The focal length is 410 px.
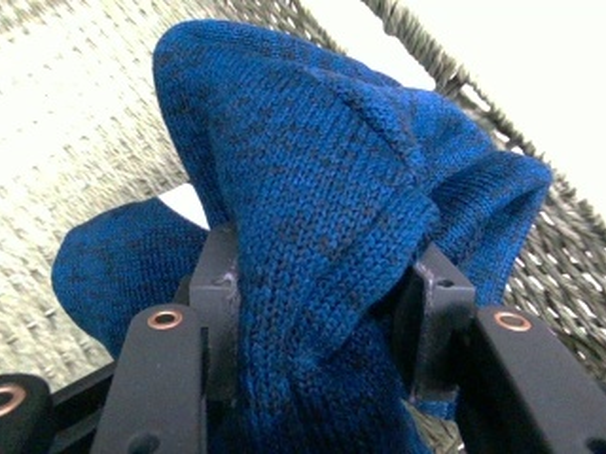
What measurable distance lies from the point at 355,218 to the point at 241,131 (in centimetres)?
3.2

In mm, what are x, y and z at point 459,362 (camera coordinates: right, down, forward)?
(28, 25, 77)

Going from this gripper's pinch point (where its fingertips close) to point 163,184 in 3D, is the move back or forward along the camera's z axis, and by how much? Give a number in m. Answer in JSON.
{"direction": "forward", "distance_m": 0.119}

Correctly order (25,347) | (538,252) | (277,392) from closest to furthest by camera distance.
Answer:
(277,392) → (538,252) → (25,347)

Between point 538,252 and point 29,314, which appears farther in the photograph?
point 29,314

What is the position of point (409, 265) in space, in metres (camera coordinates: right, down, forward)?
(0.021, 0.008, 0.082)

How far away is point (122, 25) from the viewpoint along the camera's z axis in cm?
24.7

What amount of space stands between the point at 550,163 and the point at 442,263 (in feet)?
0.29

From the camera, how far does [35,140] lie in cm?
22.4

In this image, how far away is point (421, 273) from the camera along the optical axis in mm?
79

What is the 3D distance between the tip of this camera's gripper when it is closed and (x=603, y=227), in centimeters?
10.4

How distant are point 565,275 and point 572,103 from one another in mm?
179

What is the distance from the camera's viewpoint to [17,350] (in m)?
0.20

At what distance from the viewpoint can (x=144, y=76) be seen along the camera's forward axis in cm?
24.3

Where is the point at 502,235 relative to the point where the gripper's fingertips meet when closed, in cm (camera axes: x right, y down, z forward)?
(5.1, -0.4, 0.2)

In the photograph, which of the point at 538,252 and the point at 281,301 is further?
the point at 538,252

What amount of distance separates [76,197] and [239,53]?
0.545ft

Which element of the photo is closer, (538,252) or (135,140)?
(538,252)

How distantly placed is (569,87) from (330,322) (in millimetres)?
307

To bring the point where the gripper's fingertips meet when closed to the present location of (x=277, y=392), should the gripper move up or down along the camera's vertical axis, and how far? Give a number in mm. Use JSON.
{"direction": "down", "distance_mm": 23}

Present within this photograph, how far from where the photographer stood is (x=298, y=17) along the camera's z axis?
0.684ft

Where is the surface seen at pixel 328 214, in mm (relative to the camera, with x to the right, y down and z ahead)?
(5, -2, 79)

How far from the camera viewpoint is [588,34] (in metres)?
0.31

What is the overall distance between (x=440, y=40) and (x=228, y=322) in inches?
5.02

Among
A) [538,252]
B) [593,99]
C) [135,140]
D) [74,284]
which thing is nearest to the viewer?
[74,284]

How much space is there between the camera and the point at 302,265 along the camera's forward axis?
76 millimetres

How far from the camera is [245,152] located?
0.09 meters
